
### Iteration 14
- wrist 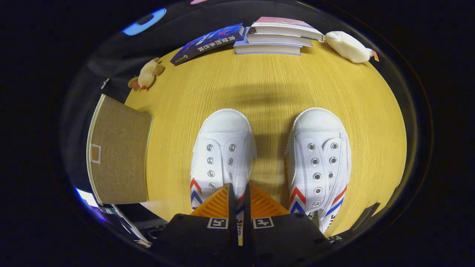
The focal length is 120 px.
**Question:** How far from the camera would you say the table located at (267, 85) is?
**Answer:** 7.8 inches


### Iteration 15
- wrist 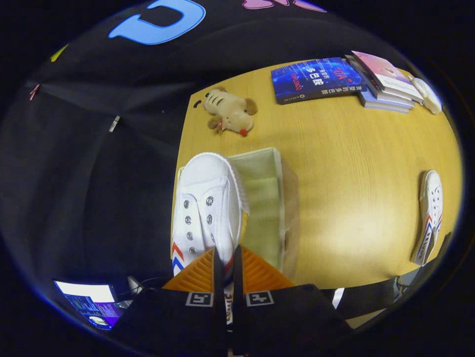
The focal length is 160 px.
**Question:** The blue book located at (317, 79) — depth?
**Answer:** 12.8 inches

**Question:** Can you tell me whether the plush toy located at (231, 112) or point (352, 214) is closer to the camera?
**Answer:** Point (352, 214)

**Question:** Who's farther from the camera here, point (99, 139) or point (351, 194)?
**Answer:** Point (99, 139)


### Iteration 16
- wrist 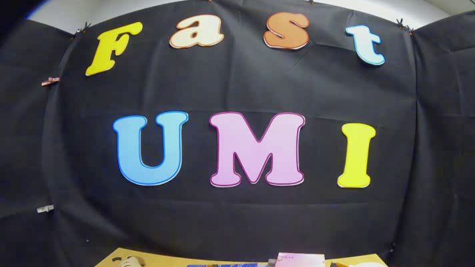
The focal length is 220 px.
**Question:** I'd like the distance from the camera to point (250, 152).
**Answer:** 33.0 inches

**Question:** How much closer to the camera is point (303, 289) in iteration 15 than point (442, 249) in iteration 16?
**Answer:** 15.7 inches

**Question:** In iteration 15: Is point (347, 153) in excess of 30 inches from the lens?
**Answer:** Nope

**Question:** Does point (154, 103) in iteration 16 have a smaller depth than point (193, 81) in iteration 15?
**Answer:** Nope

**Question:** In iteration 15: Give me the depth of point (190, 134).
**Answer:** 24.1 inches

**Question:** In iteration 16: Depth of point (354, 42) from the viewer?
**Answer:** 31.8 inches

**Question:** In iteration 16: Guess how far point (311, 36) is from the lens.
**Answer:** 33.2 inches

